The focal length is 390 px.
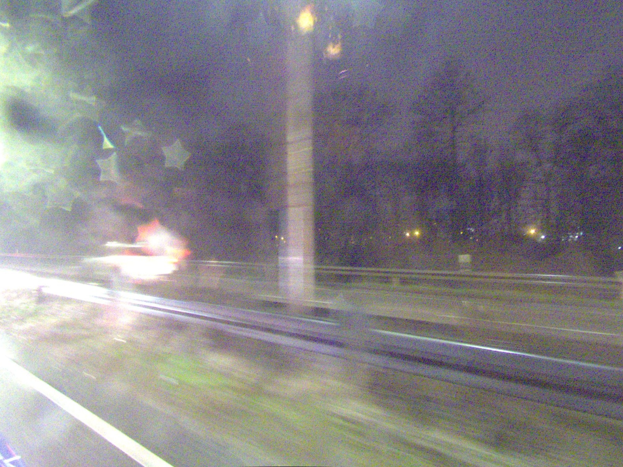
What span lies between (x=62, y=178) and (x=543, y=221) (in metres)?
78.6

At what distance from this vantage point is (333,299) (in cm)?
1185

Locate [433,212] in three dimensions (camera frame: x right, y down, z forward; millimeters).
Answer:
(6033, -1037, 19740)

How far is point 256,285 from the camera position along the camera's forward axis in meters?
17.0

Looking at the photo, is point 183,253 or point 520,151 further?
point 520,151

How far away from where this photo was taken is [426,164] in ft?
118

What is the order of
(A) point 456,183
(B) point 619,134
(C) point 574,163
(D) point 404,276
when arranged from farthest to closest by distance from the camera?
(A) point 456,183 > (C) point 574,163 > (B) point 619,134 > (D) point 404,276

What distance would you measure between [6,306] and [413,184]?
55.3 ft

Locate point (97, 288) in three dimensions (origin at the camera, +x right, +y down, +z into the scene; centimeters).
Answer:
(-410, 104, 725)

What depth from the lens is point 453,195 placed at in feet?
142

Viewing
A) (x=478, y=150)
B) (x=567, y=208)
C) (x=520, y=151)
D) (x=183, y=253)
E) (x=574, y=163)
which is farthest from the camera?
(x=478, y=150)

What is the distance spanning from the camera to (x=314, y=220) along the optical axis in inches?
835

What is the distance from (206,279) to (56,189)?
2746 inches

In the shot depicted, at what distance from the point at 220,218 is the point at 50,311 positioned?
128 ft

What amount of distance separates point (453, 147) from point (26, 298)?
3454cm

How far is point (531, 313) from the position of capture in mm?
9548

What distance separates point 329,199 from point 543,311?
10.9m

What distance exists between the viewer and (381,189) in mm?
39691

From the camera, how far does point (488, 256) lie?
1636cm

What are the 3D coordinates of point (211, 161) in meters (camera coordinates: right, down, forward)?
(-12.46, -8.74, 47.56)

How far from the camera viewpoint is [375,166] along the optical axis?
36301mm

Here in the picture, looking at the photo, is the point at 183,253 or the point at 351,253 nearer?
the point at 183,253

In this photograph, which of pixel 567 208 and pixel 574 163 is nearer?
pixel 574 163
